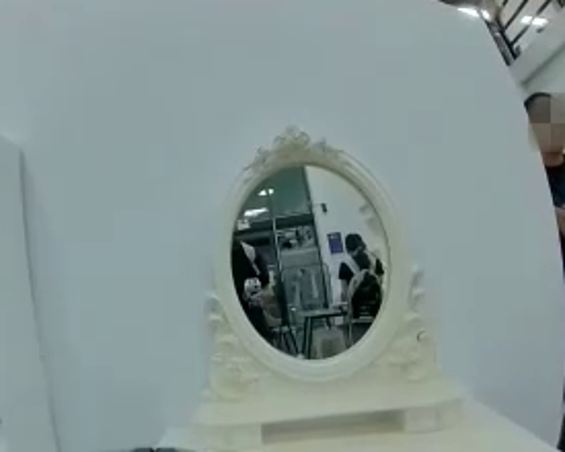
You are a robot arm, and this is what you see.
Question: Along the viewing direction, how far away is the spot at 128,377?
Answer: 78.5 cm

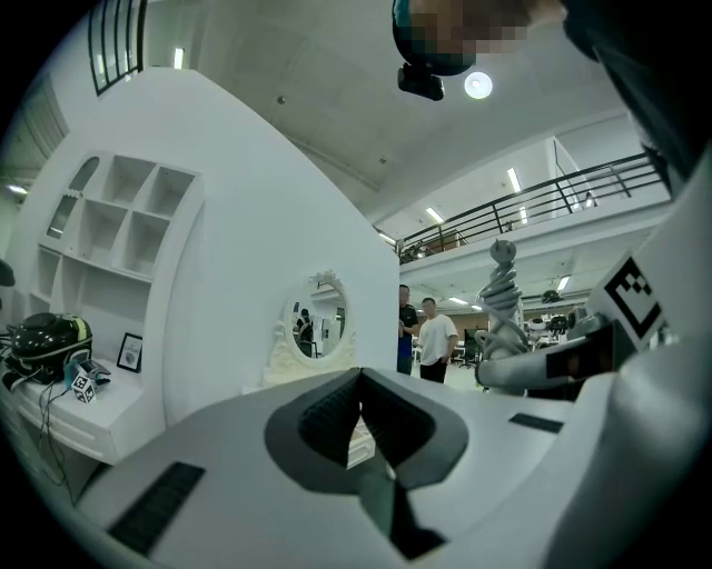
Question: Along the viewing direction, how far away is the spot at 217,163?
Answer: 86.7 cm

